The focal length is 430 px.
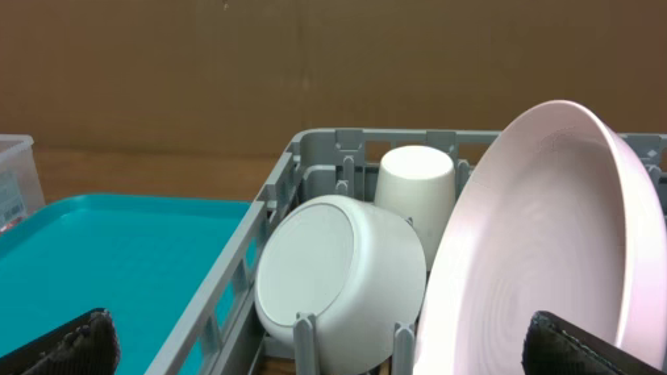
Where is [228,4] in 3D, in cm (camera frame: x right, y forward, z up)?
(-14.1, 56.0, 24.5)

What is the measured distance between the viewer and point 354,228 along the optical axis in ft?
0.829

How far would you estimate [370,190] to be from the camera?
476 millimetres

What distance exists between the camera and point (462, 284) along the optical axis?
0.277 metres

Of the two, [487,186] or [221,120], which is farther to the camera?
[221,120]

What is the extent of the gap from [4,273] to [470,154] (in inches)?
19.07

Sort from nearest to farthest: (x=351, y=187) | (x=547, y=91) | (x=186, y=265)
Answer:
(x=186, y=265) < (x=351, y=187) < (x=547, y=91)

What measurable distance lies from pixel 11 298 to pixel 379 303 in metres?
0.352

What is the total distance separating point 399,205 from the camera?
0.328 meters

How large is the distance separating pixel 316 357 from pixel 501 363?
0.099 metres

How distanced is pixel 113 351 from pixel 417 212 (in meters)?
0.257

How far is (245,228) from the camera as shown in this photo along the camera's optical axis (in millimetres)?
287

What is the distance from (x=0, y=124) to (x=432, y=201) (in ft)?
2.631

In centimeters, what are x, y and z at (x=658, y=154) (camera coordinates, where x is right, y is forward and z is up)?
(30.8, 41.2, 3.1)

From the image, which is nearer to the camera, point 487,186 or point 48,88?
point 487,186

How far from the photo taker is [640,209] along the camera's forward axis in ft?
0.423

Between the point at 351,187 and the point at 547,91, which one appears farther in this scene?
the point at 547,91

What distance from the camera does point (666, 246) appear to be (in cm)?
12.6

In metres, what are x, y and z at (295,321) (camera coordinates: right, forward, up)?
(-0.022, 0.246, -0.077)

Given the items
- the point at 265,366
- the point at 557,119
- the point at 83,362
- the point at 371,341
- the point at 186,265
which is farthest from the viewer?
the point at 186,265

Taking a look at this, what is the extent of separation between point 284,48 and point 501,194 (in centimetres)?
40.7

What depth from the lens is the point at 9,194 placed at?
1.473 ft

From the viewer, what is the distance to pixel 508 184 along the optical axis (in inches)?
9.93
